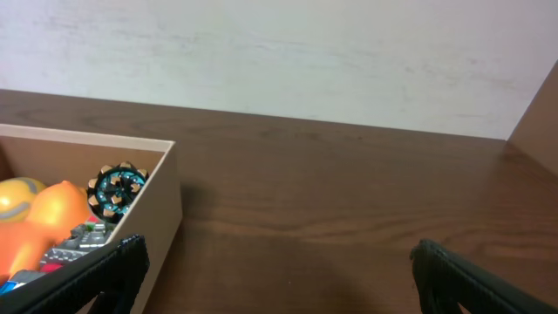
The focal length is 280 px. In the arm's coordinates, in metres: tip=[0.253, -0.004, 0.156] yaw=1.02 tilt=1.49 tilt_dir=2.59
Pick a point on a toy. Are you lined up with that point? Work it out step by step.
Toy: at (117, 184)
Going straight down, the gripper lands: below the image
Offset right in the image: about -0.124 m
Offset up in the image: about 0.118 m
Image right, in the arm's axes = (cos(yaw), sin(yaw)) = (cos(1.02), sin(1.02)) = (0.523, 0.852)
Image up, in the arm's axes = (-sin(yaw), cos(yaw)) = (-0.852, 0.523)
Move = offset right * image right + offset up * image up = -0.124 * (0.523, 0.852) + 0.118 * (-0.852, 0.523) = (-0.165, -0.044) m
New position = tip + move = (0.253, -0.004) + (-0.165, -0.044) = (0.088, -0.048) m
Distance to move = sqrt((-0.165)^2 + (-0.044)^2) = 0.171 m
Lined up (within 0.02 m)? 0.171 >= 0.02, so no
